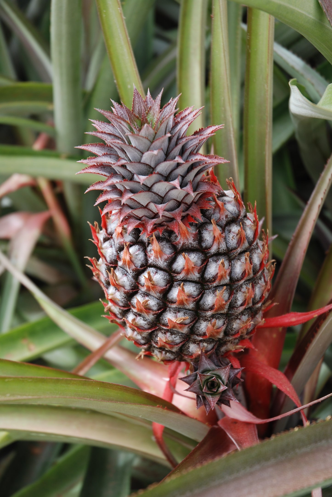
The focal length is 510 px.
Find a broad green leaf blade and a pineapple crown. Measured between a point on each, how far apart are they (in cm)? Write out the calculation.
Broad green leaf blade: at (259, 114), depth: about 38.9 cm
Pineapple crown: at (152, 164), depth: about 31.2 cm
Difference across the image: about 9.5 cm
Depth difference = 38.9 - 31.2 = 7.7 cm
Total distance = sqrt(difference across the image^2 + depth difference^2) = sqrt(9.5^2 + 7.7^2) = 12.2 cm
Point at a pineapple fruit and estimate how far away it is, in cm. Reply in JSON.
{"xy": [174, 238], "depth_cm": 31.5}
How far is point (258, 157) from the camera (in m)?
0.40
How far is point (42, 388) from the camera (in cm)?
29.2
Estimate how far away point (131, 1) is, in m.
0.47
